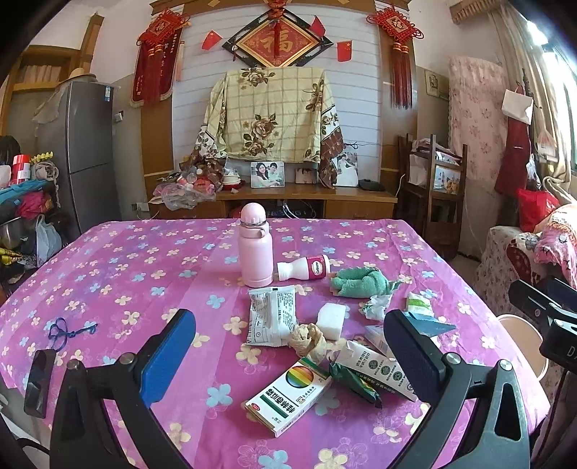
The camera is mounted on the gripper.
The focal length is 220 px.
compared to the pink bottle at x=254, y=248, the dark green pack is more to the right in this shot.
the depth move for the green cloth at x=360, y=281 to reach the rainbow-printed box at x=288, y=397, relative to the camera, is closer
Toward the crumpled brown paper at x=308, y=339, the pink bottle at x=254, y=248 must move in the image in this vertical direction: down.
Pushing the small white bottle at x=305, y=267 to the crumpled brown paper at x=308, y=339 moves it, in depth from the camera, closer
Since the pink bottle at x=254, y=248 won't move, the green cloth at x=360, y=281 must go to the left in the image to meet it.
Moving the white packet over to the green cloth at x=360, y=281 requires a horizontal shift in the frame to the right.
